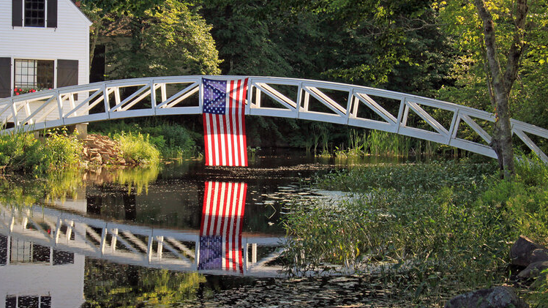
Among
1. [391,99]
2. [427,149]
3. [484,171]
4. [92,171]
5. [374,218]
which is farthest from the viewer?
[391,99]

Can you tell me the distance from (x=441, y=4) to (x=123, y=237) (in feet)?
39.0

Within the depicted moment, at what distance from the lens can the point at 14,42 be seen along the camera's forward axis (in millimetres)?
27722

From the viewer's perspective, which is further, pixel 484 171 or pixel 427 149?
pixel 427 149

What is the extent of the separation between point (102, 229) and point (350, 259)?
4788 millimetres

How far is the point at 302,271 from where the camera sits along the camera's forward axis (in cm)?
938

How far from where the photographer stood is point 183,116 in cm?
3599

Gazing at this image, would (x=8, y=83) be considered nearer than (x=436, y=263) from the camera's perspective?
No

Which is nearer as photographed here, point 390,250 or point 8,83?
point 390,250

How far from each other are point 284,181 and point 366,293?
1245 centimetres

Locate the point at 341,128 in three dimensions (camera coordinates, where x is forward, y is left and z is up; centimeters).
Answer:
(3968, -381, 145)

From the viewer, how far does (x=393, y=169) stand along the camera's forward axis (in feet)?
67.4

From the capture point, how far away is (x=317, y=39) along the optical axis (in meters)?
40.0

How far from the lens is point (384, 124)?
2023 cm

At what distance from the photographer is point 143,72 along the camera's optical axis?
31.7m

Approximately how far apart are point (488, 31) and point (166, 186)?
9.64 m

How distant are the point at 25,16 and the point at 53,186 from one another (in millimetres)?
12571

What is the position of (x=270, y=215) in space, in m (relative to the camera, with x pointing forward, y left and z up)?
(14.08, 0.07, -1.24)

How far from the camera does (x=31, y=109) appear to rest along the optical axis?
89.1 feet

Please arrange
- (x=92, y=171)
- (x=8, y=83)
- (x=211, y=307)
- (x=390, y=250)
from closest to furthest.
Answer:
(x=211, y=307) < (x=390, y=250) < (x=92, y=171) < (x=8, y=83)

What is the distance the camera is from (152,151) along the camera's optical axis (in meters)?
27.3

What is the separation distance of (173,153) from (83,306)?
23.1 metres

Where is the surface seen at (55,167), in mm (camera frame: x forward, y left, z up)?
(22117, 6953, -442)
